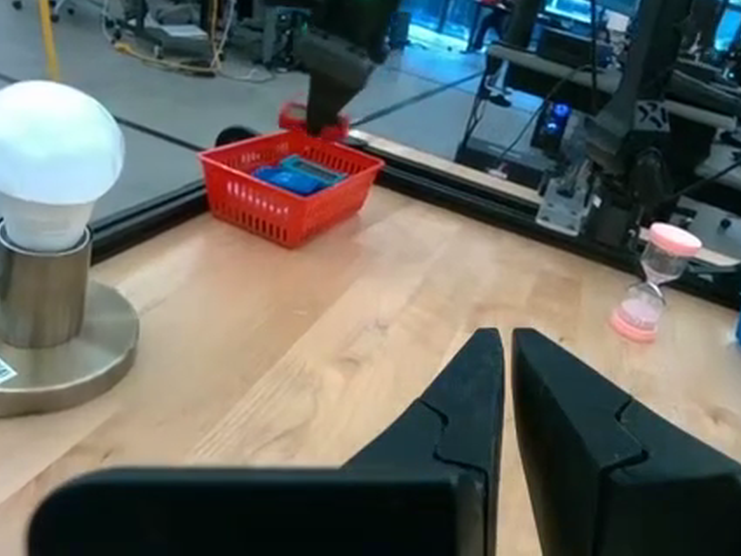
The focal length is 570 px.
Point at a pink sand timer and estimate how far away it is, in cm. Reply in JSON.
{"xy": [673, 243], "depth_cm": 46.9}
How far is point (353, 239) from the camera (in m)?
0.54
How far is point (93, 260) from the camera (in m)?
0.40
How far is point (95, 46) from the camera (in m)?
3.72
